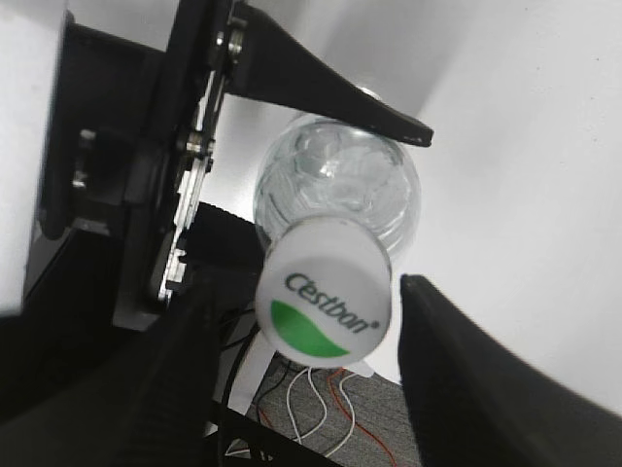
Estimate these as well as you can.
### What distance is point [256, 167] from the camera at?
About 274 mm

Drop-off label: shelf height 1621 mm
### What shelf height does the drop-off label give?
The label gives a shelf height of 1621 mm.

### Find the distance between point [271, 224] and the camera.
About 160 mm

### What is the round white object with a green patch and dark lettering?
A bottle cap

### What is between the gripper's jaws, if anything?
A clear plastic bottle

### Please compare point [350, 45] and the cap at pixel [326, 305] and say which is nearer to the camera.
The cap at pixel [326, 305]

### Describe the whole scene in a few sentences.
A black gripper has its jaws around a clear bottle with a white and green cap marked C'estbon. A plain white surface fills much of the background. At the bottom, some thin white and red cables lie on a grey, speckled surface.

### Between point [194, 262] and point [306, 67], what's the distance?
About 74 mm

